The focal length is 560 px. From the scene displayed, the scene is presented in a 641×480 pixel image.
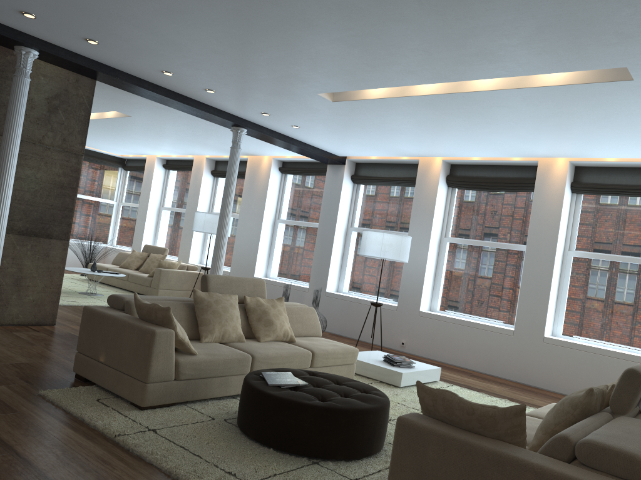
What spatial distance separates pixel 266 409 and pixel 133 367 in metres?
1.09

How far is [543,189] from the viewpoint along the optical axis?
7464 mm

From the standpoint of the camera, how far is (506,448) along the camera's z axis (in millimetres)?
2344

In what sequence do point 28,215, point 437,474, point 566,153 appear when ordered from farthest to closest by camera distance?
1. point 566,153
2. point 28,215
3. point 437,474

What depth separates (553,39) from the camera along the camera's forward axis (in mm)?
3835

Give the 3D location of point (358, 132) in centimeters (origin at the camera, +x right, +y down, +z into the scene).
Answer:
(52, -145, 747)

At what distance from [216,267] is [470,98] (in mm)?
4194

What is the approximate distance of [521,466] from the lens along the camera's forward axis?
87.6 inches

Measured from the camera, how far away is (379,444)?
12.0ft

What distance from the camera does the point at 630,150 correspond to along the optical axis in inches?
248

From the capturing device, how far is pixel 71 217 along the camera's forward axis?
6.43 metres

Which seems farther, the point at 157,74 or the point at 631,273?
the point at 631,273

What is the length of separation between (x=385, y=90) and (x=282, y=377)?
329cm

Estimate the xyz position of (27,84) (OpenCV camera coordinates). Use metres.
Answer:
(-2.98, -1.58, 5.65)

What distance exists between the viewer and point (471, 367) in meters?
7.79

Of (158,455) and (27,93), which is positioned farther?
(27,93)

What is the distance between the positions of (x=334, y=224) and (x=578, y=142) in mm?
4342

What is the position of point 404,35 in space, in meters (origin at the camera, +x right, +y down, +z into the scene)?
(0.62, -1.53, 4.14)

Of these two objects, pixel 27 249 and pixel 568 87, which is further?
pixel 27 249

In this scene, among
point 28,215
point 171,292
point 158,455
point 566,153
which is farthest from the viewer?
point 171,292

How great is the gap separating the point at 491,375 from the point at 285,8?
5.68 metres

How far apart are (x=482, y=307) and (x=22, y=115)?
637 cm

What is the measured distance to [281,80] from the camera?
5707 mm
